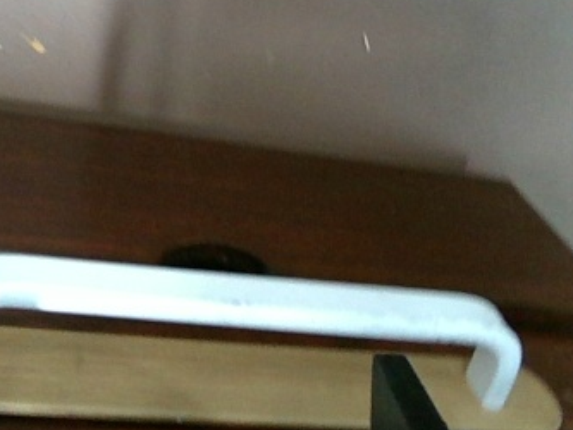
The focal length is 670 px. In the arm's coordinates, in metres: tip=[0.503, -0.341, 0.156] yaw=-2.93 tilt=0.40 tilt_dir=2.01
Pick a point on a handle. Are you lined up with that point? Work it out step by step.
Handle: pixel (215, 301)
Going straight down, the gripper lands at: (161, 90)
Error right in the image ≈ 0.012 m
Error up in the image ≈ 0.012 m (measured in the arm's xy plane; from this camera angle, the point appears below the landing spot)
Image right, in the arm's axes = (cos(yaw), sin(yaw)) = (cos(-2.93), sin(-2.93)) = (-0.978, -0.210)
Image up, in the arm's axes = (-sin(yaw), cos(yaw)) = (0.210, -0.978)
Move = error right × image right + error up × image up = 0.012 × (-0.978, -0.210) + 0.012 × (0.210, -0.978) = (-0.009, -0.014) m
Goal = tip + move = (0.503, -0.341) + (-0.009, -0.014) = (0.494, -0.355) m
Distance to move = √((-0.009)² + (-0.014)²) = 0.017 m
Lined up (within 0.02 m)? 0.017 < 0.02, so yes
